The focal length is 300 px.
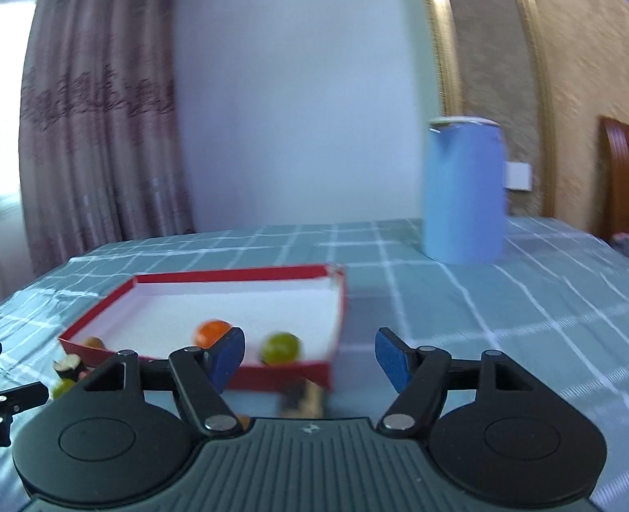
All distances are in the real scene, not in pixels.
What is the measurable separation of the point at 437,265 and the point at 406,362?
0.392 m

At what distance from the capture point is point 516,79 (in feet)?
2.322

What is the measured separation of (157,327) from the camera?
1.091 ft

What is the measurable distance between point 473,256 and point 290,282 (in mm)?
282

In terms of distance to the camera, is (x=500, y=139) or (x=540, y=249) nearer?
(x=500, y=139)

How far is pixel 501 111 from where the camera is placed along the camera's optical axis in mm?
772

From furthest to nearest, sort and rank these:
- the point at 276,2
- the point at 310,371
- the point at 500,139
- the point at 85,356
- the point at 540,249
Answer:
the point at 276,2 → the point at 540,249 → the point at 500,139 → the point at 85,356 → the point at 310,371

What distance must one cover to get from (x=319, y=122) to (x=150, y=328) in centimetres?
101.6

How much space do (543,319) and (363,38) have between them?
3.683 ft

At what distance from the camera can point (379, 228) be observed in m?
0.666

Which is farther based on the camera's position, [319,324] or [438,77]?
[438,77]

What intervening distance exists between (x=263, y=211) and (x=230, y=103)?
52.6 cm

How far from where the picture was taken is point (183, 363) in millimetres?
80

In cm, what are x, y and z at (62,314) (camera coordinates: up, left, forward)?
(-9.7, 42.3, 37.3)

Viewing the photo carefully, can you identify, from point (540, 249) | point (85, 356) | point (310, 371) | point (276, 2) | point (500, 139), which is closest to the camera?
point (310, 371)

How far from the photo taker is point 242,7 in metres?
1.029

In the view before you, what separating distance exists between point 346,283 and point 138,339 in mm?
282

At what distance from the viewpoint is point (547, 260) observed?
41.2cm

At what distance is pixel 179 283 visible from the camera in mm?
415

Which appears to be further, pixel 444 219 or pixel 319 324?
pixel 444 219

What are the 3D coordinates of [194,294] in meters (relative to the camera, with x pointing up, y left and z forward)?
(-0.055, 0.172, 0.410)

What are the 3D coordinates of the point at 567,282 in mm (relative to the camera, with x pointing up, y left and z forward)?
(-37, -374, 333)

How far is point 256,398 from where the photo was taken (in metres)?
0.225
